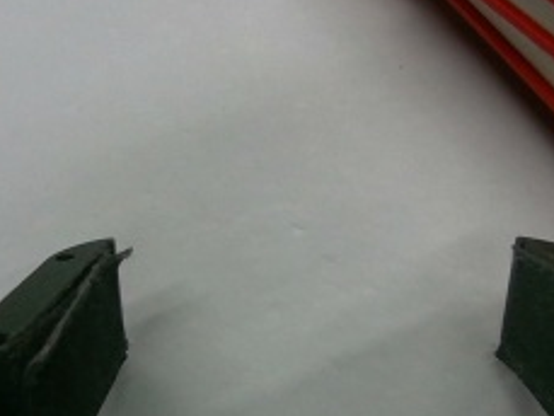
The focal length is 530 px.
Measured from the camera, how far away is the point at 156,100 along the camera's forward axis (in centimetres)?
13.7

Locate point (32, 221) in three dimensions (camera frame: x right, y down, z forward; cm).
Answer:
(-5.6, 0.3, 12.0)

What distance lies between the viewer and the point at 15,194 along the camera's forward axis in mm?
123

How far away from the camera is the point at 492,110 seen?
0.135m

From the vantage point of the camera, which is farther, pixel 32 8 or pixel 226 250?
pixel 32 8

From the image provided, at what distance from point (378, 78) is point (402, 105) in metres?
0.010

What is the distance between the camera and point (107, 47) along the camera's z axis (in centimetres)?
14.5

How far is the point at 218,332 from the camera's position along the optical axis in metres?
0.108

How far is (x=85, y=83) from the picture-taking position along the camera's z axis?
0.457 ft

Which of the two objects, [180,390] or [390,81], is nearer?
[180,390]

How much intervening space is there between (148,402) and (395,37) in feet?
0.370

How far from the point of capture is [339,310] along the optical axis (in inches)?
4.35

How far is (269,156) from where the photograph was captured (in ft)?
0.422

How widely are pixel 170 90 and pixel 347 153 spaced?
0.049 m

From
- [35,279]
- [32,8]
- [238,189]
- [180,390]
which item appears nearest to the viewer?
[35,279]

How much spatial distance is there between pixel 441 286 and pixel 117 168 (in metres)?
0.080

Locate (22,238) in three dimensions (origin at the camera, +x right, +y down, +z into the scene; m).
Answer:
(-0.058, 0.007, 0.118)

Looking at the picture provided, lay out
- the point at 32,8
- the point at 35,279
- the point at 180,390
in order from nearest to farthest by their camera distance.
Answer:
the point at 35,279 < the point at 180,390 < the point at 32,8

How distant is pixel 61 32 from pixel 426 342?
12.6 cm

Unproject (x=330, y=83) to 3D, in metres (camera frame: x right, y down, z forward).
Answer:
(0.014, -0.033, 0.139)

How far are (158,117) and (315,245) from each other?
53 millimetres

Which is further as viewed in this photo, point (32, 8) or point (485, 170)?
point (32, 8)

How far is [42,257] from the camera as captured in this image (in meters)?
0.116
